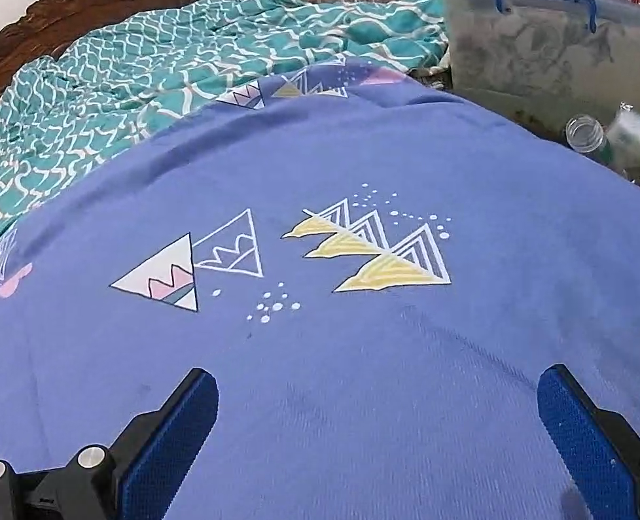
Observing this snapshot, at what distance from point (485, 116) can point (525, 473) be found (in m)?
0.40

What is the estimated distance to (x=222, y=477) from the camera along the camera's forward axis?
0.19m

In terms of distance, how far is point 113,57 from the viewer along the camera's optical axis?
1.54 m

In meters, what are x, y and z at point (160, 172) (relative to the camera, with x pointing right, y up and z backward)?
(-0.215, 0.114, -0.497)

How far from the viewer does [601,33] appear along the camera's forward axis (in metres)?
0.38

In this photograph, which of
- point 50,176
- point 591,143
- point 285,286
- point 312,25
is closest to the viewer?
point 285,286

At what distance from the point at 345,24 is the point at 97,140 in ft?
2.15

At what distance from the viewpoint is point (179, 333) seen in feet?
0.91

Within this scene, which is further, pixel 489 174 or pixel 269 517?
pixel 489 174

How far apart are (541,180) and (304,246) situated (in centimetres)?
22.4

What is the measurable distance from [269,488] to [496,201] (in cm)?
28.0

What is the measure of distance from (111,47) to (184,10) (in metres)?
0.44

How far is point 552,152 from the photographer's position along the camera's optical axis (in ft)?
1.16

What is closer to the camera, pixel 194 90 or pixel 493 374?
pixel 493 374

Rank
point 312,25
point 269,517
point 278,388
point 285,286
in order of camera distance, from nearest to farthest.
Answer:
point 269,517 < point 278,388 < point 285,286 < point 312,25

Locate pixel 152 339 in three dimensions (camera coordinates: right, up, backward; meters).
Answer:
(-0.126, -0.058, -0.278)

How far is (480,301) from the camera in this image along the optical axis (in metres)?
0.24

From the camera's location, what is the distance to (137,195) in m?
0.47

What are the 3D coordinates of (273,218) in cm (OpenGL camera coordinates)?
(-4.2, 3.8, -36.2)

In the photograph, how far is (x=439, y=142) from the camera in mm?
407

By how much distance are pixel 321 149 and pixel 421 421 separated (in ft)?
1.10

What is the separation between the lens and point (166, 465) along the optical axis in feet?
0.27

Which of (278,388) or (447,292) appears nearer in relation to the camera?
(278,388)
